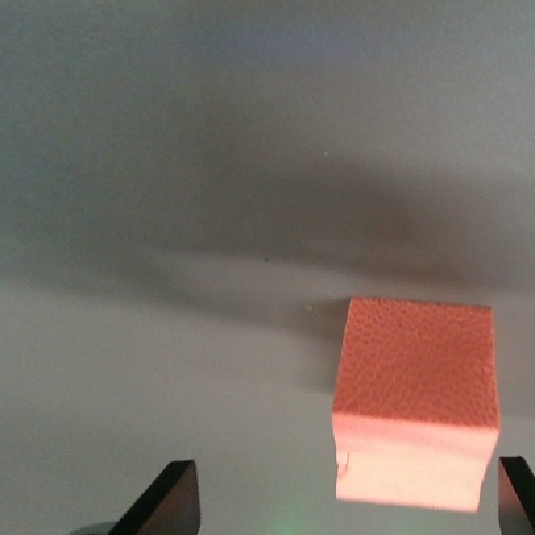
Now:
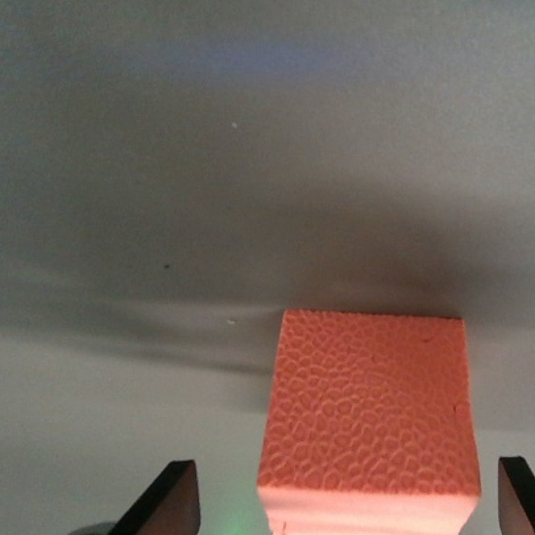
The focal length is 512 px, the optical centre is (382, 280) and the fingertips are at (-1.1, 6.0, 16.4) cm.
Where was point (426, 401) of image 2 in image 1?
[459, 364]
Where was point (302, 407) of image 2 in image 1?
[364, 363]
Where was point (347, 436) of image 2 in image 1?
[398, 384]
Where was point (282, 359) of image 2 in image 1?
[349, 331]
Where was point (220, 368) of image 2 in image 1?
[298, 348]
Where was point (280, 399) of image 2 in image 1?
[348, 358]
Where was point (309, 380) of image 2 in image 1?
[369, 345]
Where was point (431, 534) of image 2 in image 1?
[463, 473]
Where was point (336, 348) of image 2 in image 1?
[390, 325]
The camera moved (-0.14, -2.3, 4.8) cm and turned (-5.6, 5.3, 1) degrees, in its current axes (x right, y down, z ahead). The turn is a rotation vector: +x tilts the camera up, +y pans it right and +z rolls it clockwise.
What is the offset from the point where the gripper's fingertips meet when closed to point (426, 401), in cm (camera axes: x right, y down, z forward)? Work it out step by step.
In image 1: (459, 364)
Lens distortion: small
Corrected for the turn = (459, 364) rotated by (5.6, -5.3, -1) degrees = (411, 312)
Shift in y = 312 - 401 = -89 px
Pixels from centre = 312 - 280 = 32 px
Depth = (focal length × move down - pixels from centre × move ahead) / shift = (512 × (-2.3) - 32 × 4.8) / (-89) = (-1177.6 - 153.6) / (-89) = -1331.2 / (-89) = 15.0 cm
Right of the camera = (x - centre x) × depth / focal length = (426 - 382) × 15.0 / 512 = 1.3 cm
Down from the camera = (y - centre y) × depth / focal length = (401 - 280) × 15.0 / 512 = 3.5 cm
Offset = (right, down, depth) - fingertips = (1.3, 3.5, 15.0) - (-1.1, 6.0, 16.4) = (2.4, -2.5, -1.4) cm
If I closed now, would that point be between the fingertips? no
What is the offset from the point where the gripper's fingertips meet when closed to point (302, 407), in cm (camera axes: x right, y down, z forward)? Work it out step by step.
In image 1: (364, 363)
Lens distortion: small
Corrected for the turn = (364, 363) rotated by (5.6, -5.3, -1) degrees = (318, 313)
Shift in y = 313 - 407 = -94 px
Pixels from centre = 313 - 280 = 33 px
Depth = (focal length × move down - pixels from centre × move ahead) / shift = (512 × (-2.3) - 33 × 4.8) / (-94) = (-1177.6 - 158.4) / (-94) = -1336 / (-94) = 14.2 cm
Right of the camera = (x - centre x) × depth / focal length = (302 - 382) × 14.2 / 512 = -2.2 cm
Down from the camera = (y - centre y) × depth / focal length = (407 - 280) × 14.2 / 512 = 3.5 cm
Offset = (right, down, depth) - fingertips = (-2.2, 3.5, 14.2) - (-1.1, 6.0, 16.4) = (-1.1, -2.5, -2.2) cm
If I closed now, would that point be between the fingertips? no
